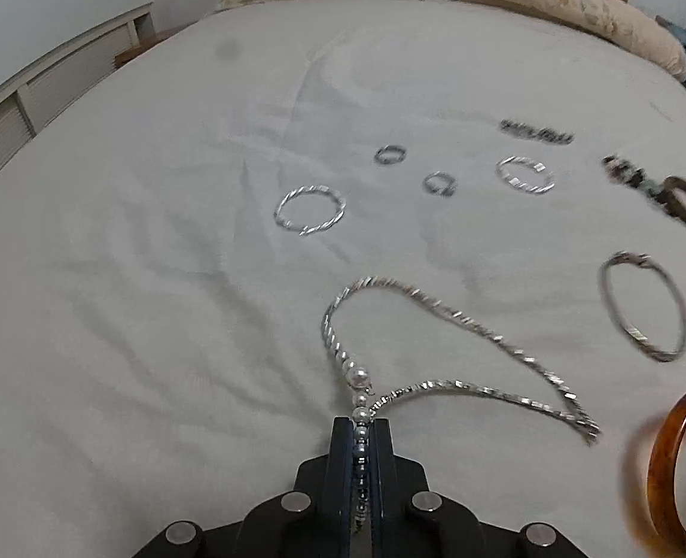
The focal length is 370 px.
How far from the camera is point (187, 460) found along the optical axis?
0.358 feet

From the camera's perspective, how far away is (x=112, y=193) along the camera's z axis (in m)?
0.23

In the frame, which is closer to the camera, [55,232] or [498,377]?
[498,377]

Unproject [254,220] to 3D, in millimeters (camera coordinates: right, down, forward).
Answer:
(-46, -31, 187)

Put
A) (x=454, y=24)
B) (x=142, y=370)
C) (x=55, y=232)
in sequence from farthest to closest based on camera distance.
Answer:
(x=454, y=24), (x=55, y=232), (x=142, y=370)

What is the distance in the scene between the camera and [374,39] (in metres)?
0.46

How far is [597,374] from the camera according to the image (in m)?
0.12

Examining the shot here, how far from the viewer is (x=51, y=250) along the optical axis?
19.8cm

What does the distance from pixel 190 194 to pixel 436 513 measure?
0.697 ft

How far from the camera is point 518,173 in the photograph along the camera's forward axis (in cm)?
21.0

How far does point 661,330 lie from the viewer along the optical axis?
0.426 ft

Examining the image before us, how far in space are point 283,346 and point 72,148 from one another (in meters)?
0.39

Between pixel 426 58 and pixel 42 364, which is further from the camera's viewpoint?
pixel 426 58

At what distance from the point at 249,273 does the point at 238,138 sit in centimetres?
14.3

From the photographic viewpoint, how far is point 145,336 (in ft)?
0.47

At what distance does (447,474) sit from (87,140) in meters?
0.46

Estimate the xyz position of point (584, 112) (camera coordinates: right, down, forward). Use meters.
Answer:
(0.246, -0.186, 0.299)

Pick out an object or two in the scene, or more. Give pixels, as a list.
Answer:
- silver pearl necklace [448, 334]
